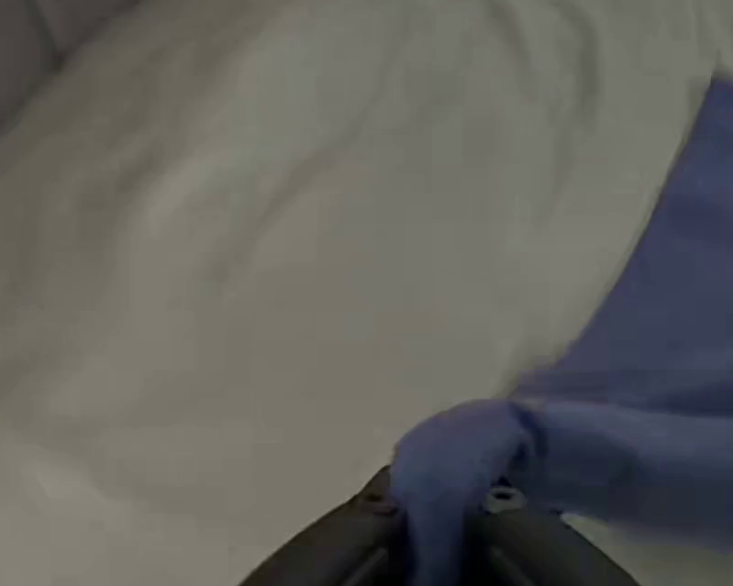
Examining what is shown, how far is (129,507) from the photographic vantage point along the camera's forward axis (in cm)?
17.7

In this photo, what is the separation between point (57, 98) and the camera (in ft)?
1.142

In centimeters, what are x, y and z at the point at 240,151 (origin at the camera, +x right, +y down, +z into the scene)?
(-7.0, -7.6, 27.6)

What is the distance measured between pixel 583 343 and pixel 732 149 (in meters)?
0.157

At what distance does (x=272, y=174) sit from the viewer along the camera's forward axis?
0.262m

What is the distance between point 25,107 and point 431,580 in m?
0.440

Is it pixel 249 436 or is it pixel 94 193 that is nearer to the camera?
pixel 249 436

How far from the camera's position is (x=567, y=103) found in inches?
10.49

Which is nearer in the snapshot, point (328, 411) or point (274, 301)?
point (328, 411)

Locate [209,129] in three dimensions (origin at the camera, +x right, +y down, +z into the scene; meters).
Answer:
(-0.094, -0.094, 0.290)

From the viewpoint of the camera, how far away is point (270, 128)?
11.13 inches

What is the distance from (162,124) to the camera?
0.988 feet

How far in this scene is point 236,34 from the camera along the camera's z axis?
35.3 centimetres

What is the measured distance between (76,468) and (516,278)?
0.198 meters

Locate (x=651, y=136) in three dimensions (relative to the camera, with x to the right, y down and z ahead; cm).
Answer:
(15.4, -8.5, 24.6)

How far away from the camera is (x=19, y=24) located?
1.204 feet

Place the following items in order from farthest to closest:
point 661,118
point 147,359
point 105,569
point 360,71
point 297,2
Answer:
point 297,2 → point 360,71 → point 661,118 → point 147,359 → point 105,569

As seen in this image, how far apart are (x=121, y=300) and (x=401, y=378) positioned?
0.446 feet

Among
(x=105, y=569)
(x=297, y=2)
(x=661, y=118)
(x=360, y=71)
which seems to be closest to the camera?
(x=105, y=569)

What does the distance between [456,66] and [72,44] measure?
390mm

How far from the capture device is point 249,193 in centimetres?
25.6

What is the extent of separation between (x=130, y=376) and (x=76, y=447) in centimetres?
3.9

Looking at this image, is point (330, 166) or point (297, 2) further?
point (297, 2)
